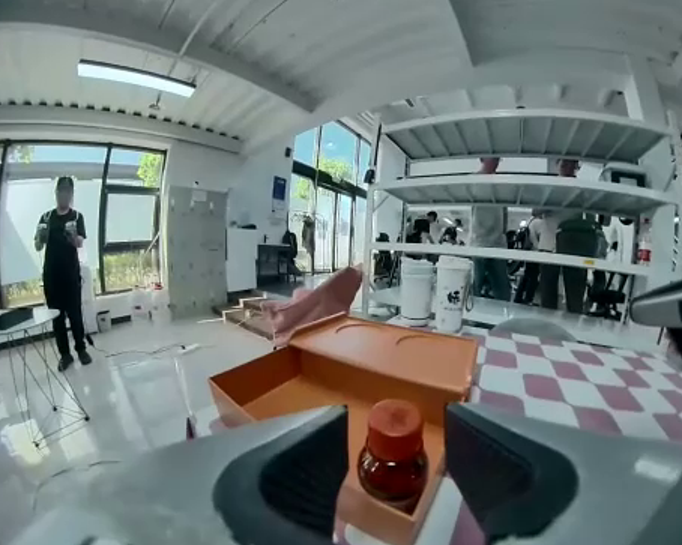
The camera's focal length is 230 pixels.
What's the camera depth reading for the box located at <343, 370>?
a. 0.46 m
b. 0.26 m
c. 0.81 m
b
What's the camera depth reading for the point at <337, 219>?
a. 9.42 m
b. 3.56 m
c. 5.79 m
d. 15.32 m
c
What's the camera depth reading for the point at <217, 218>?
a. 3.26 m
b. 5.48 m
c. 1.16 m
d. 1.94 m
a
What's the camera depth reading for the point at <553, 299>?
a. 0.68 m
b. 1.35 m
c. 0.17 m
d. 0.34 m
b
